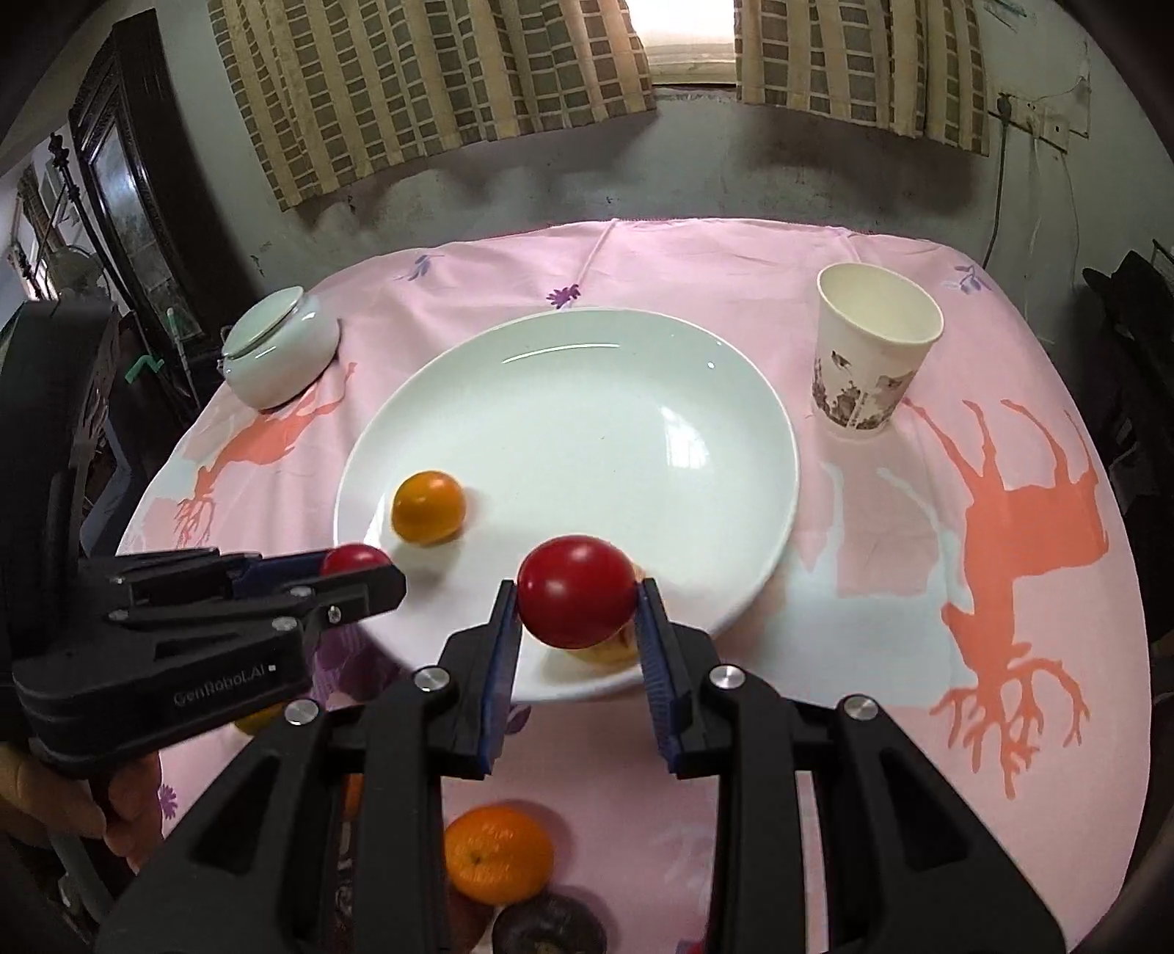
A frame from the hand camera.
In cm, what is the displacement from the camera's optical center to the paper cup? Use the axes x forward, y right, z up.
(20.8, 17.1, 9.3)

